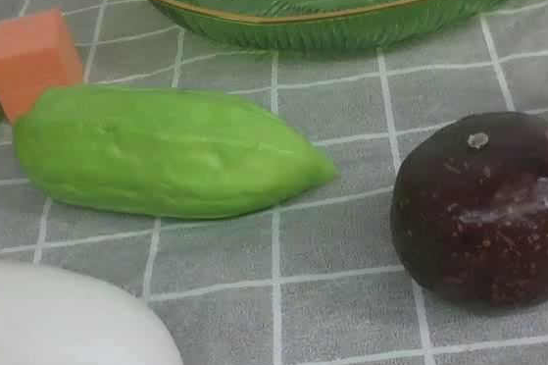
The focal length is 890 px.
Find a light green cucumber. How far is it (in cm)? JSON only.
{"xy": [184, 154], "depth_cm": 31.5}
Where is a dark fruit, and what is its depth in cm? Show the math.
Pixel: (498, 186)
Endpoints: (490, 112), (501, 310)
Span in the image = √((501 - 490)² + (310 - 112)²) = 198 px
Actual span ≈ 6.1 cm
Depth = focal length × actual span / span in the image = 890 × 6.1 / 198 = 27.4 cm
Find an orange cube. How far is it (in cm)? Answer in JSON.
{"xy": [31, 64], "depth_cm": 40.6}
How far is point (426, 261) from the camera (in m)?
0.270
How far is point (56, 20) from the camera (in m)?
0.422
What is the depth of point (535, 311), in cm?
28.0
